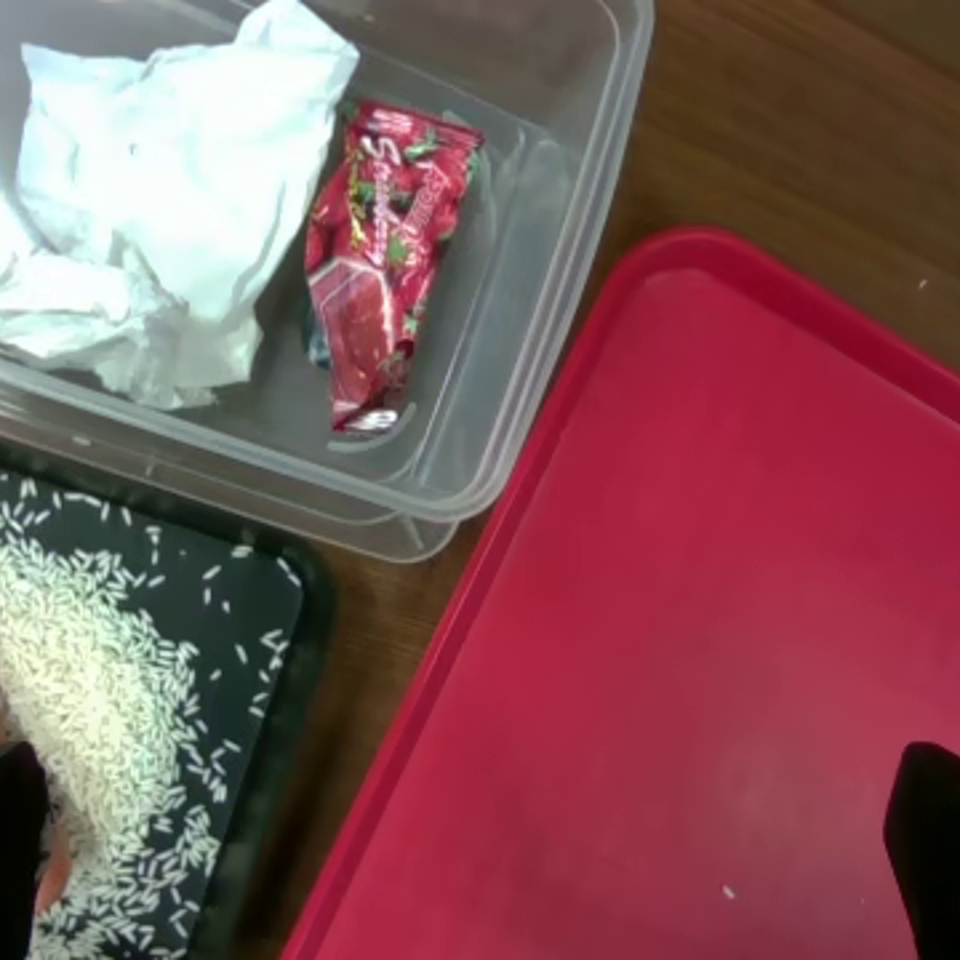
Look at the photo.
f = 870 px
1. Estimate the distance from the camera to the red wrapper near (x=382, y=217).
326 millimeters.
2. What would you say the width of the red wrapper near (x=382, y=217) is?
47 millimeters.
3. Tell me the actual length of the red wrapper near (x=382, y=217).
110 millimeters.
